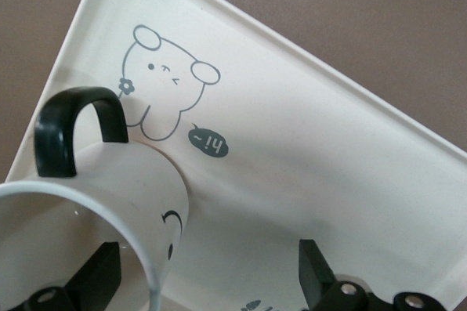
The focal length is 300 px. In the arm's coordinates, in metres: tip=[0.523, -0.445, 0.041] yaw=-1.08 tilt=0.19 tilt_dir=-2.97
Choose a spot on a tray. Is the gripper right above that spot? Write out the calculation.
Tray: pixel (352, 153)
Where the gripper would land: (219, 204)
Gap right in the picture ~ 0.086 m
Gap up in the picture ~ 0.037 m
Picture right, in the arm's axes = (cos(yaw), sin(yaw)) = (cos(-1.08), sin(-1.08)) = (0.471, -0.882)
Picture up, in the arm's axes = (-sin(yaw), cos(yaw)) = (0.882, 0.471)
Move = gap right * picture right + gap up * picture up = 0.086 * (0.471, -0.882) + 0.037 * (0.882, 0.471) = (0.073, -0.058) m
Target = tip + move = (0.523, -0.445) + (0.073, -0.058) = (0.596, -0.503) m
Distance to move = sqrt(0.073**2 + (-0.058)**2) = 0.093 m
Lined up (within 0.02 m)? 0.093 >= 0.02, so no
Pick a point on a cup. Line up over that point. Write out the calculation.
Cup: pixel (95, 231)
Where the gripper would land: (219, 204)
Gap right in the picture ~ -0.089 m
Gap up in the picture ~ -0.018 m
Picture right, in the arm's axes = (cos(yaw), sin(yaw)) = (cos(-1.08), sin(-1.08)) = (0.471, -0.882)
Picture up, in the arm's axes = (-sin(yaw), cos(yaw)) = (0.882, 0.471)
Move = gap right * picture right + gap up * picture up = -0.089 * (0.471, -0.882) + (-0.018) * (0.882, 0.471) = (-0.058, 0.070) m
Target = tip + move = (0.523, -0.445) + (-0.058, 0.070) = (0.465, -0.375) m
Distance to move = sqrt((-0.058)**2 + 0.070**2) = 0.091 m
Already lined up (within 0.02 m)? 0.091 >= 0.02, so no
